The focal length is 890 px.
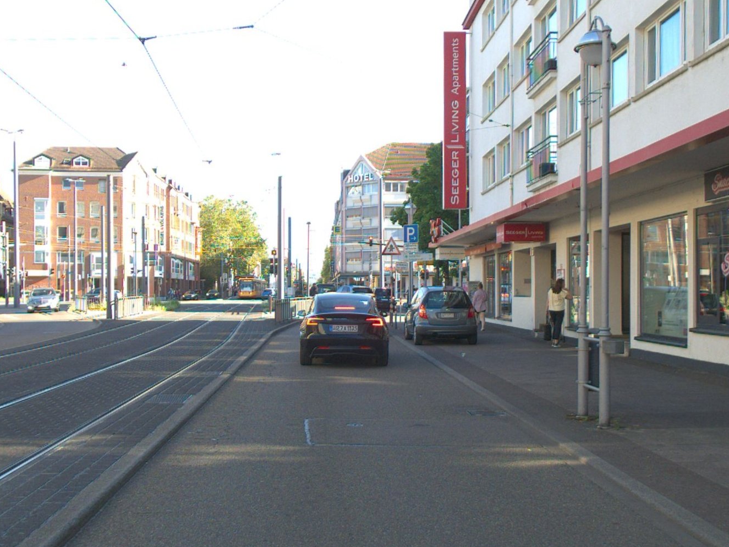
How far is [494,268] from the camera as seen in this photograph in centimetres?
3525

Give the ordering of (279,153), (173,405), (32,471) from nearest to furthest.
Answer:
1. (32,471)
2. (173,405)
3. (279,153)

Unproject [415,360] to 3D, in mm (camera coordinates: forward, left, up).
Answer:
(19914, -1148, -1859)

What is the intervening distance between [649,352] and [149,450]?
13.2 meters

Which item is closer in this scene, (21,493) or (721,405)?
(21,493)

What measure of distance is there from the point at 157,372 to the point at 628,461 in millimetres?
9734

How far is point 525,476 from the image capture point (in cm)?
753

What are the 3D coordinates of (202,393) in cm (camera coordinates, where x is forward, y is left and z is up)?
(1235, 226, -160)

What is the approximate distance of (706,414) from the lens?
422 inches

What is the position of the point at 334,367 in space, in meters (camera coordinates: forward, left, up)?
(17.69, 0.61, -1.80)

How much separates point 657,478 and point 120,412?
20.0ft

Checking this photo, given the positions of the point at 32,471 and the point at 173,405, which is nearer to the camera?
the point at 32,471

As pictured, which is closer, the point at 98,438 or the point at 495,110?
the point at 98,438

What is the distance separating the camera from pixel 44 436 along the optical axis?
28.4 feet

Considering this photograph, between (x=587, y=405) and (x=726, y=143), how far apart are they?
449cm

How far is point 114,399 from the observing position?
38.5 ft

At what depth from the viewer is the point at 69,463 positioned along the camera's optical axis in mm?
7252

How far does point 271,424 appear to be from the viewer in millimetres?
10147

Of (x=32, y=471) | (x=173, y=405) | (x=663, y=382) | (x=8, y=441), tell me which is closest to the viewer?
(x=32, y=471)

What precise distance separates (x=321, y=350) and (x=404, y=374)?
1.81 meters

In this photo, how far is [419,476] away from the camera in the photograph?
741 centimetres

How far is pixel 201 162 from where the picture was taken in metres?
30.6

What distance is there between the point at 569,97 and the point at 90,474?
20.9 meters
